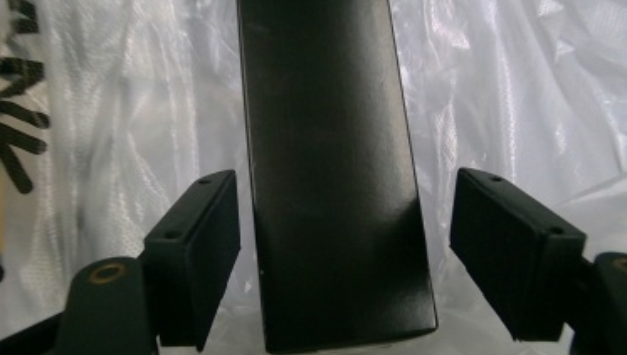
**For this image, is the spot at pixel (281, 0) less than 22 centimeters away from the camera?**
Yes

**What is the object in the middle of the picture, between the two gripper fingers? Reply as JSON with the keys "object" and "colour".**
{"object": "box", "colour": "black"}

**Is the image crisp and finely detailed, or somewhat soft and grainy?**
Somewhat soft and grainy

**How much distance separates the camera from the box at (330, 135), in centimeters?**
The depth is 10.6 centimeters.

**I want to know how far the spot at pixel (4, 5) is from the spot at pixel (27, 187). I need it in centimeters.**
The distance is about 6.4 centimeters.

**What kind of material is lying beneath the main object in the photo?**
Clear plastic sheeting

